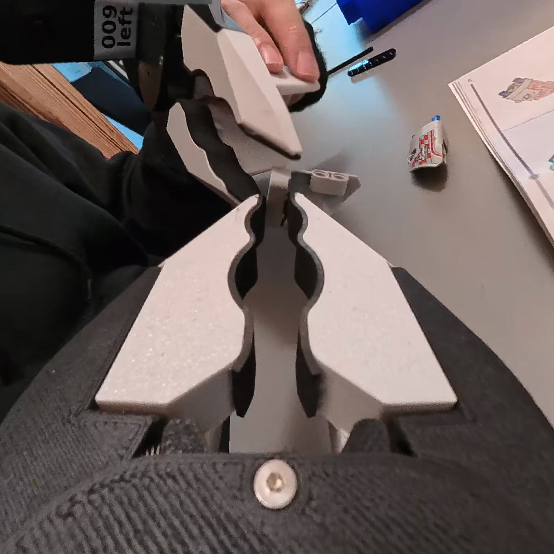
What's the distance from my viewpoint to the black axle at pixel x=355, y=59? 0.397 m.
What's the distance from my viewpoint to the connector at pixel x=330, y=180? 0.141 m.
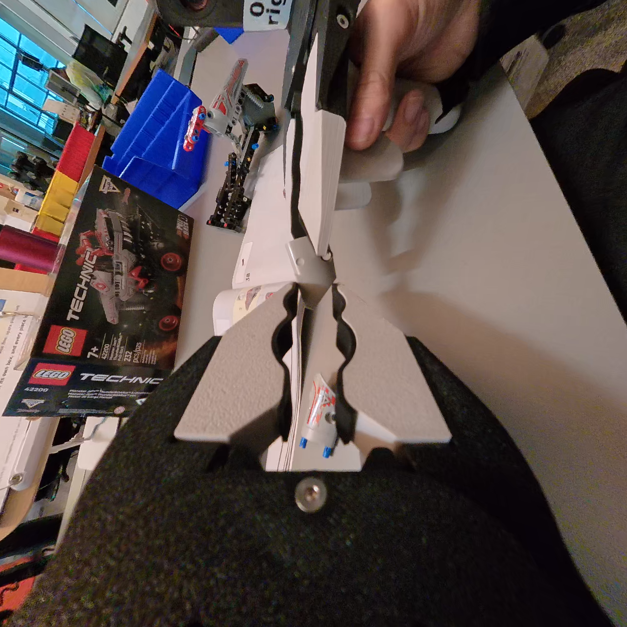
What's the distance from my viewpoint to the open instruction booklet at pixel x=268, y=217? 0.314 m.
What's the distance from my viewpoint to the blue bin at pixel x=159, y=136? 0.571 m.
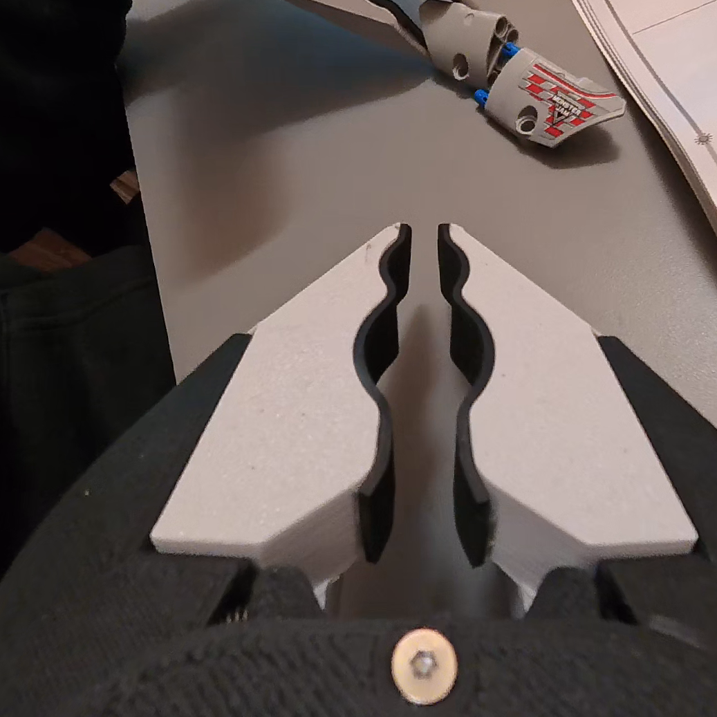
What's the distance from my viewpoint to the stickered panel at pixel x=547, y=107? 0.158 m.
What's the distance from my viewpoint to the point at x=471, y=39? 0.175 m.
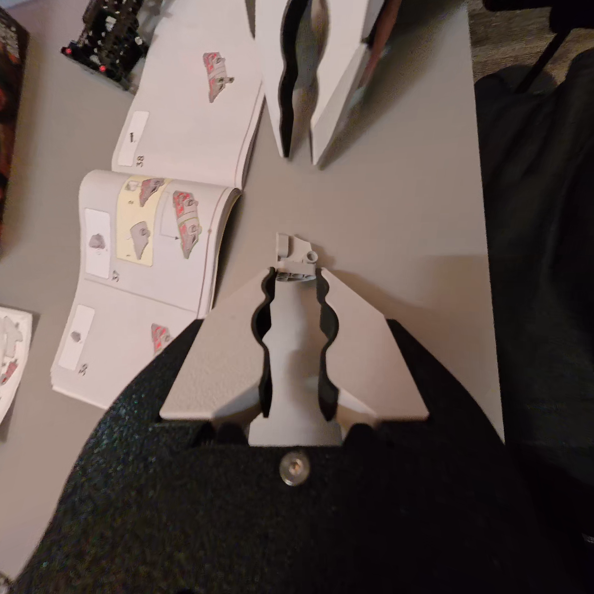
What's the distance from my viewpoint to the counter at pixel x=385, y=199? 0.175 m.
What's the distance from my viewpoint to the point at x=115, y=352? 0.202 m.
